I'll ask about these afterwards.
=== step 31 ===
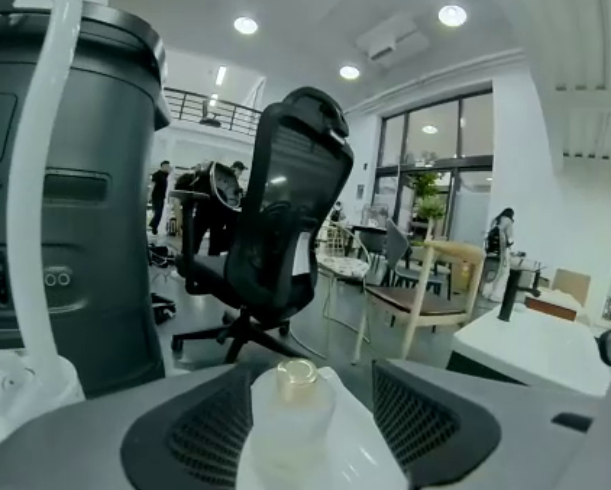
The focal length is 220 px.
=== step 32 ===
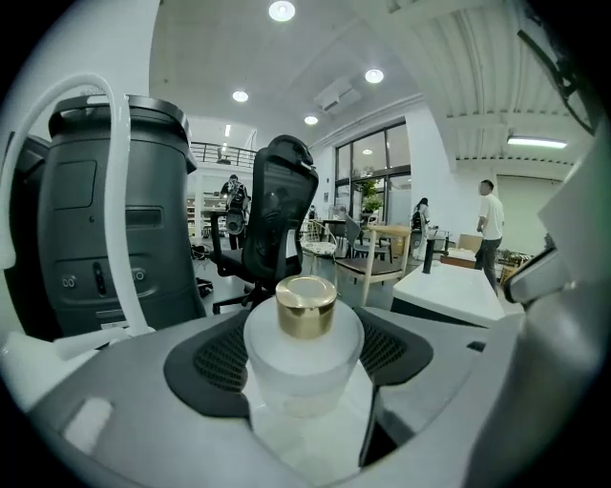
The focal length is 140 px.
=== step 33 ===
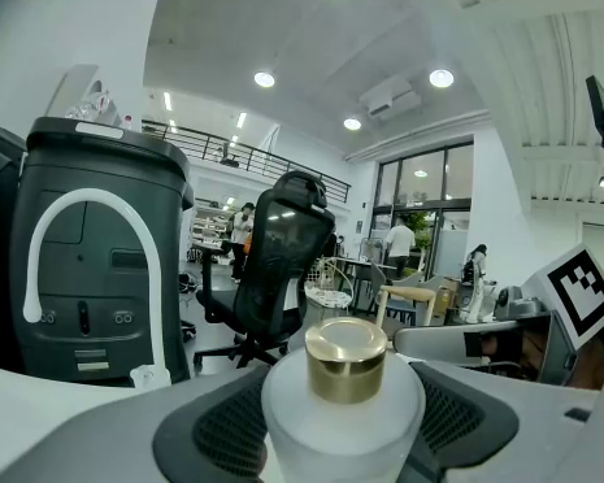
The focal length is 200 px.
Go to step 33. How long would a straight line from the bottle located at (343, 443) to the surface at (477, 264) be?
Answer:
Roughly 13.0 ft.
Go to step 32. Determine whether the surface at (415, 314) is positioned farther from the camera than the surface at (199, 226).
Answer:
no
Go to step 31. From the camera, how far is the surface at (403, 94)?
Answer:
It's roughly 16.3 ft from the lens.
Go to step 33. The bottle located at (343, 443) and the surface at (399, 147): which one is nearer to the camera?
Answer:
That's the bottle located at (343, 443).
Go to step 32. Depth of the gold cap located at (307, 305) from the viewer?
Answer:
0.2 ft.
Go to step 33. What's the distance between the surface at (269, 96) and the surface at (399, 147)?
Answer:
Around 13.2 ft, point to point.
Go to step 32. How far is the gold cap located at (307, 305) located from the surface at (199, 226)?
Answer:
Just about 17.3 ft.
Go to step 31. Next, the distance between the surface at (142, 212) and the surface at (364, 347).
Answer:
My estimate is 4.2 ft.
